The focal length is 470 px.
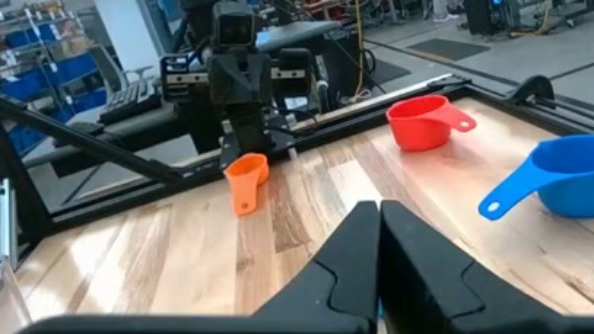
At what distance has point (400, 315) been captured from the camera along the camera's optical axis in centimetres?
8.3

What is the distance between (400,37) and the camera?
16.756ft

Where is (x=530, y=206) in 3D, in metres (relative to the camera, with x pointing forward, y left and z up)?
(0.431, -0.221, -0.037)

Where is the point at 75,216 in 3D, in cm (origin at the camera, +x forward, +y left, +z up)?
(79.1, 35.3, -7.8)

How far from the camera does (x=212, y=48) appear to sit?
60.6 centimetres

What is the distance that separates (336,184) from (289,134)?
19.8 centimetres

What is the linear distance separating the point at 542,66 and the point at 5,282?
139.30 inches

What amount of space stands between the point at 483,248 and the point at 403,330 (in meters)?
0.35

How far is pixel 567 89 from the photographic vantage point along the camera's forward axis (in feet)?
9.54

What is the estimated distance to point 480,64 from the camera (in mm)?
3747

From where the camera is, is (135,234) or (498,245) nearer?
(498,245)

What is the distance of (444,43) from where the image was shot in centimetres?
469.0

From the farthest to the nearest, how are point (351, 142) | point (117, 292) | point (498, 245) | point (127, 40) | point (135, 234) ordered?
point (127, 40) → point (351, 142) → point (135, 234) → point (117, 292) → point (498, 245)

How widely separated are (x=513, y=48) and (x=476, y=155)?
3.83 metres

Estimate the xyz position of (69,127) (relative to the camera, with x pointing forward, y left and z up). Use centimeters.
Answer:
(75.0, 34.7, 6.1)

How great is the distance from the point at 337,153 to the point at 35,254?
0.47 meters

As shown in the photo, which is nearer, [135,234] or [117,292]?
[117,292]

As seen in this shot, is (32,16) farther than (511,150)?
Yes

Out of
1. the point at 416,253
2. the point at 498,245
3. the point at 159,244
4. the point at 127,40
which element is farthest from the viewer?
the point at 127,40

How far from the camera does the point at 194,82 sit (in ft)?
1.92

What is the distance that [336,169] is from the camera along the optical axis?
2.185ft

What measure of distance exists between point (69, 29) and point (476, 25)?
3.71m

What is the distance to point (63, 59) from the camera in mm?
3881
